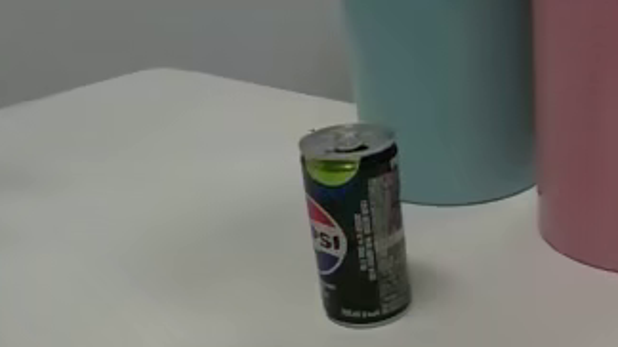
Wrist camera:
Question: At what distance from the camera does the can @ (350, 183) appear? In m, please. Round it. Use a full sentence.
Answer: From the lens, the can @ (350, 183) is about 0.38 metres away.

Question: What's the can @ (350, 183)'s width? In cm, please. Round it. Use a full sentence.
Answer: To fit around the can @ (350, 183), the fingers should spread 5 centimetres.

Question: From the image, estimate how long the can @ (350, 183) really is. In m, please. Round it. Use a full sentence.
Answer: The span of the can @ (350, 183) along its longest direction is 0.11 metres.

